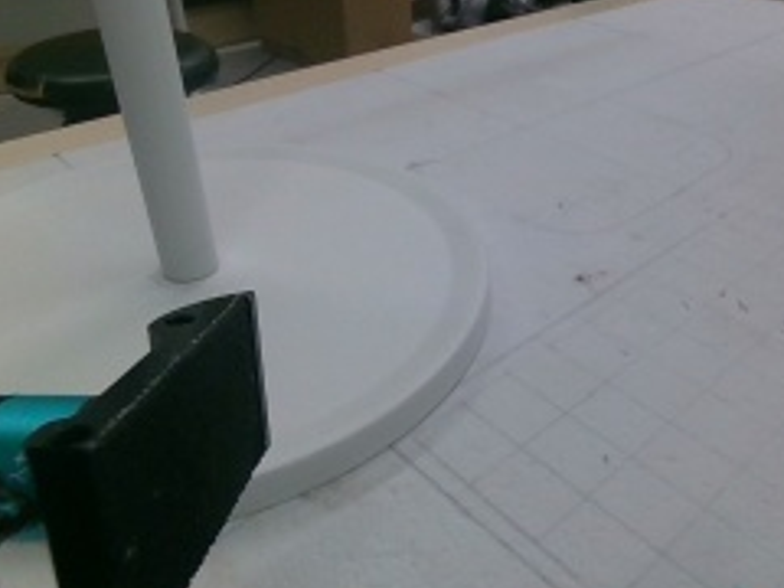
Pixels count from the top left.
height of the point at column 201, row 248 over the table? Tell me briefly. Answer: Relative to the table, the height of the point at column 201, row 248 is 0.8 in.
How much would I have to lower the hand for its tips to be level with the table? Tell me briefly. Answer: The tool tip's height over the table is 3.1 in.
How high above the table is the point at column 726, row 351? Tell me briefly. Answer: Relative to the table, the height of the point at column 726, row 351 is 0.0 in.
